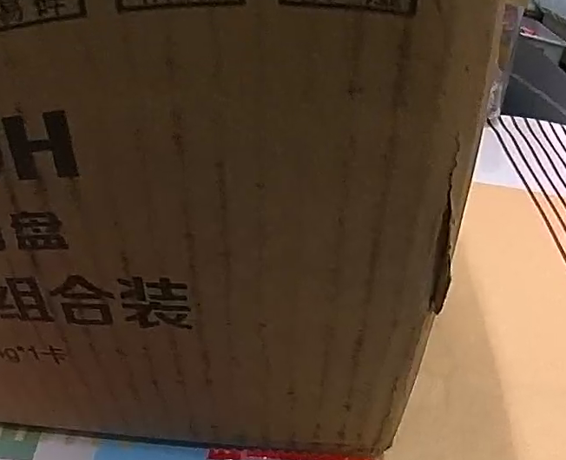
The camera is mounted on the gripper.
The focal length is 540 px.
Prompt: What's the range from the camera to the point at 197,29?
Response: Roughly 7 centimetres.

Prompt: Estimate how far from the lens the point at 377,62 is.
Response: Roughly 7 centimetres.

Prompt: For this image, determine the depth of the point at 542,325.
Response: Roughly 18 centimetres.

